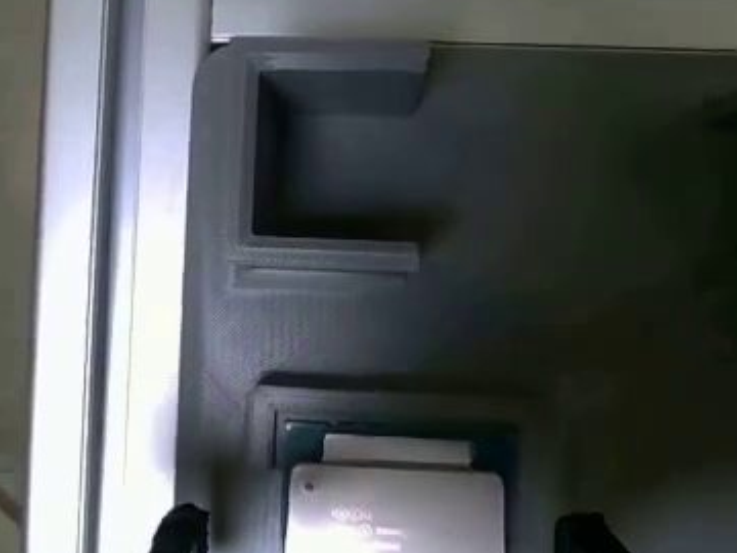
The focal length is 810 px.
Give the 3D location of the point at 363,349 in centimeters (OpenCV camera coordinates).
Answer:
(-0.1, 1.5, 16.6)

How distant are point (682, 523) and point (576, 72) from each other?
9.3 cm

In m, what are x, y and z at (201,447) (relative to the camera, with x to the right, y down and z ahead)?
(-0.035, 0.036, 0.166)

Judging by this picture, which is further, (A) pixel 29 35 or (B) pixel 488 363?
(A) pixel 29 35

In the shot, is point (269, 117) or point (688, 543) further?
point (688, 543)

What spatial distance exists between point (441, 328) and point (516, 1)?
7.0 centimetres

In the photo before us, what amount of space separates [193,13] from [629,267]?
0.105 meters

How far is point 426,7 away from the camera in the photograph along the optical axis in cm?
17.2

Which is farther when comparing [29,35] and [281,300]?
[29,35]

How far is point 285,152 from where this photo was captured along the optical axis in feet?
0.537

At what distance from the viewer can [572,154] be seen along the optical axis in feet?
0.550

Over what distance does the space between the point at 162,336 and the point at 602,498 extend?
96mm

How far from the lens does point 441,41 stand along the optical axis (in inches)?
6.77

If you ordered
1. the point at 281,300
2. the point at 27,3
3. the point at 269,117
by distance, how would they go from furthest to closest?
1. the point at 27,3
2. the point at 281,300
3. the point at 269,117

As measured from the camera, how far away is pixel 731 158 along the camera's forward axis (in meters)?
0.169

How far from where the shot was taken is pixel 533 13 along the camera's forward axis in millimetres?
173

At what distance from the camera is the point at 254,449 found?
0.528ft

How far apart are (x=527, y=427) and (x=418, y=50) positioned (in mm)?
76

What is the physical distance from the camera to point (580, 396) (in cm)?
16.8

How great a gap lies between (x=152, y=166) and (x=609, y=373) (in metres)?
0.104

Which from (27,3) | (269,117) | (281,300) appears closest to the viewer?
(269,117)

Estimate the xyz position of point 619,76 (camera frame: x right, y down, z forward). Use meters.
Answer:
(0.050, -0.040, 0.169)

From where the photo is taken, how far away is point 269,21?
0.564ft
